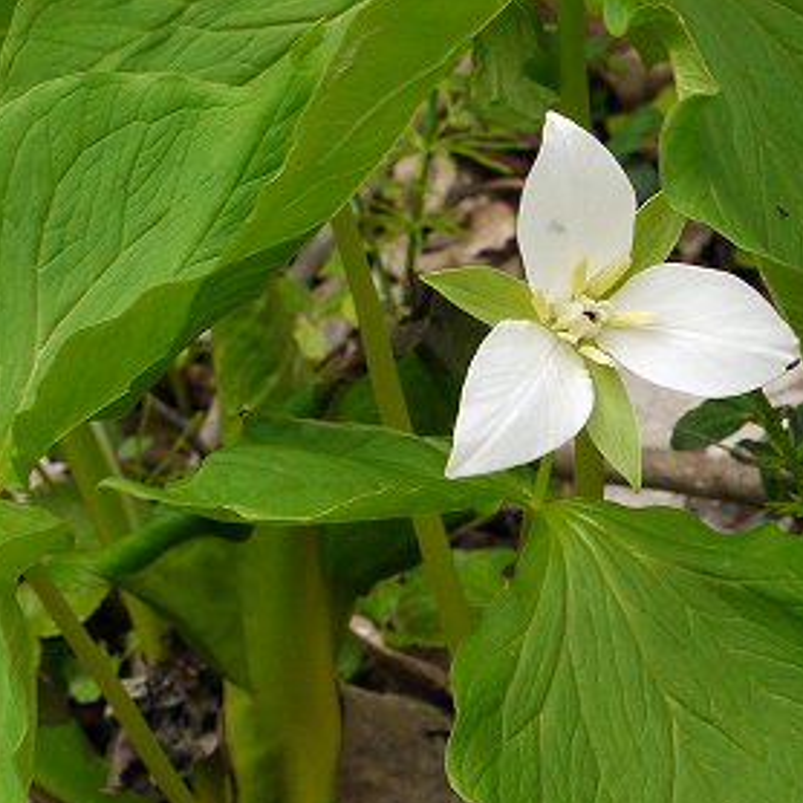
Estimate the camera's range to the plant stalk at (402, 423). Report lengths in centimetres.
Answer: 71.0
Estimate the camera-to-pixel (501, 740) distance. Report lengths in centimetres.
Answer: 61.6
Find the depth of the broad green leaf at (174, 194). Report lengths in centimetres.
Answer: 64.9
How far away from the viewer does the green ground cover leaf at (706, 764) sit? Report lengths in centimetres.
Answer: 62.3
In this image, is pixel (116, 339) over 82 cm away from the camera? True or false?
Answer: false
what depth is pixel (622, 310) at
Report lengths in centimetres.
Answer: 63.0
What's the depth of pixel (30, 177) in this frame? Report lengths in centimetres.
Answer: 65.9
